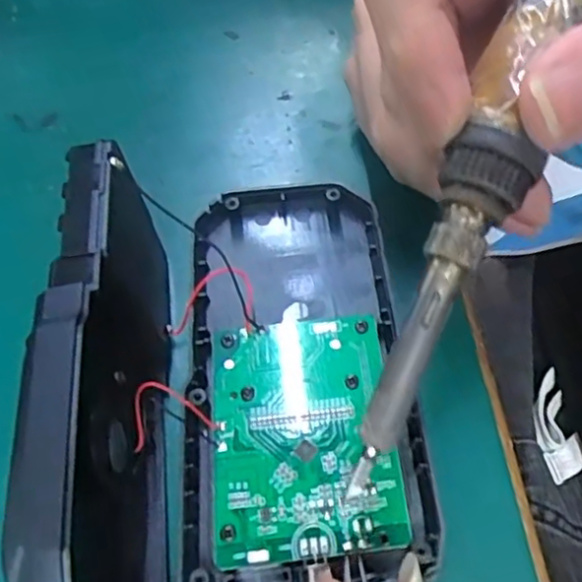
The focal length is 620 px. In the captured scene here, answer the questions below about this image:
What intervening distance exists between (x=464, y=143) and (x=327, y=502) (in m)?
0.087

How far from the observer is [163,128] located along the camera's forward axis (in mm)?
217

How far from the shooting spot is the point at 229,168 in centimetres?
20.5

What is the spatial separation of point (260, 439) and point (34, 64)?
0.555 ft

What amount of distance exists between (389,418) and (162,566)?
63mm

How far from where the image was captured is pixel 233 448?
15.4cm

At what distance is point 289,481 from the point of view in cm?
15.1

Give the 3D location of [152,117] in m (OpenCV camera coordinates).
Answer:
(-0.050, -0.063, 0.220)

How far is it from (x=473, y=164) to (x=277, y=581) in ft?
0.323

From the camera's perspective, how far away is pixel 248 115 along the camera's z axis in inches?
8.47

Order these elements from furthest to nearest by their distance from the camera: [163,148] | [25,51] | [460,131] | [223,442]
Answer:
[25,51] > [163,148] > [223,442] > [460,131]

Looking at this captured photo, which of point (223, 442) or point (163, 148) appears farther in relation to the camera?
point (163, 148)

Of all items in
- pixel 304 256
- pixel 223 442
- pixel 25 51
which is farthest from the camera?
pixel 25 51

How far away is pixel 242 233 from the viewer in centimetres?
19.1

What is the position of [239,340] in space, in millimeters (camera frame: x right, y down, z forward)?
(-13, 12, 167)

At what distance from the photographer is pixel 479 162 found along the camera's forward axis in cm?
13.0

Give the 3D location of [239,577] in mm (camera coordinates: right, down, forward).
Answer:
(-10, 60, 143)

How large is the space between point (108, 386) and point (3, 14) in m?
0.174

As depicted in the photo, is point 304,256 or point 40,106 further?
point 40,106

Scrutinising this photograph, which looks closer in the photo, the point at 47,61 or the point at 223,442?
the point at 223,442

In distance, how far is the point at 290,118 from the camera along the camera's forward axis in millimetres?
213

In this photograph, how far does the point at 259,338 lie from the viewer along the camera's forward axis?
6.59 inches
